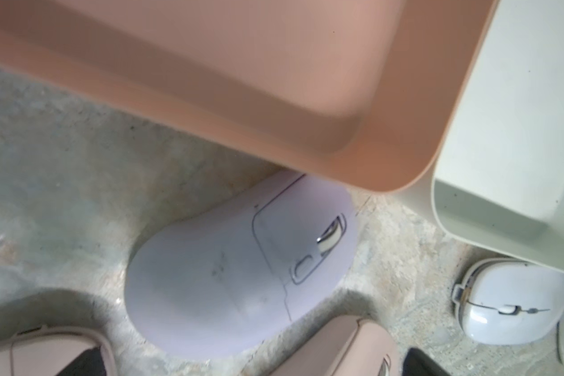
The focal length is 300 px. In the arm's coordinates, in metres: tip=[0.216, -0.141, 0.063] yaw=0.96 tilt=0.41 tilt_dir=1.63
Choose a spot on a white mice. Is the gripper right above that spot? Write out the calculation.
White mice: pixel (231, 274)
Spot straight below the gripper: (233, 316)
Offset right in the image ≈ 0.000 m
Offset up in the image ≈ 0.016 m
Image right, in the arm's axes = (cos(yaw), sin(yaw)) = (cos(0.96), sin(0.96)) = (0.574, 0.819)
Image up, in the arm's axes = (-sin(yaw), cos(yaw)) = (-0.819, 0.574)
Move = offset right × image right + offset up × image up = 0.000 × (0.574, 0.819) + 0.016 × (-0.819, 0.574) = (-0.013, 0.009) m
New position = tip + move = (0.216, -0.141) + (-0.013, 0.009) = (0.203, -0.132) m
Distance to move = √((-0.013)² + 0.009²) = 0.016 m
Lined up (within 0.02 m)? 0.016 < 0.02, so yes
